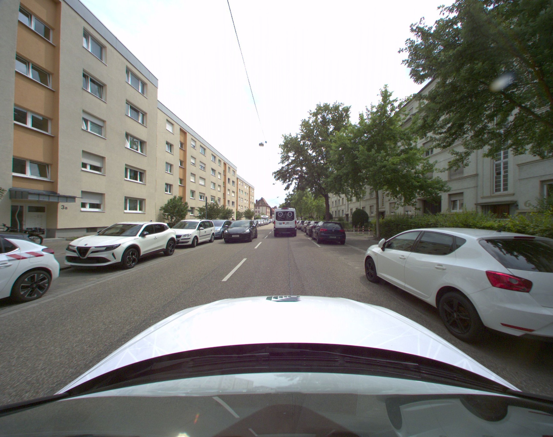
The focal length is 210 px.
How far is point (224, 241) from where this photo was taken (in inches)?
621

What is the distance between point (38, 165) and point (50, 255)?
45.0 feet

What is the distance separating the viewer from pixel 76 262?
617cm

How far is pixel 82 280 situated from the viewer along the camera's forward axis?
18.7 feet

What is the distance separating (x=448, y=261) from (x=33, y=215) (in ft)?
63.3

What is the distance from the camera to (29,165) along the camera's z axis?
1179 cm

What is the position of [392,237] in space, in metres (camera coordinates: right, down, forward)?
(2.52, 0.45, 4.65)

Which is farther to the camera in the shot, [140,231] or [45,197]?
[45,197]

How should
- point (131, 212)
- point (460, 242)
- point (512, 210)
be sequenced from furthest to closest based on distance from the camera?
point (131, 212), point (512, 210), point (460, 242)

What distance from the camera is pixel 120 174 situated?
56.4 ft

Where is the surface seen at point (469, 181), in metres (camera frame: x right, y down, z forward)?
(15.75, -2.93, 17.23)

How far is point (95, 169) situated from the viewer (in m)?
15.7

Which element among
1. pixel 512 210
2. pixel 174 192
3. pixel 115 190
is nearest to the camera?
pixel 512 210

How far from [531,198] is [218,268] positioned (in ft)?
62.3

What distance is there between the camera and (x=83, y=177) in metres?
14.2

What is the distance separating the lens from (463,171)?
17982 millimetres

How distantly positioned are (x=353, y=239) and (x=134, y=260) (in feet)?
47.0

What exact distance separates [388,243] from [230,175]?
52103mm

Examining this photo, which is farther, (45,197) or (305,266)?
(45,197)

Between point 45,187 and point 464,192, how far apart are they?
30396 mm

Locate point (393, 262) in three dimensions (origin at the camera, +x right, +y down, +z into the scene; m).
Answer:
(2.29, 0.91, 4.18)

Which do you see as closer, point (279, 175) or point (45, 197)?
point (45, 197)

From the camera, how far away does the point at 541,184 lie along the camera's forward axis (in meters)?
12.5
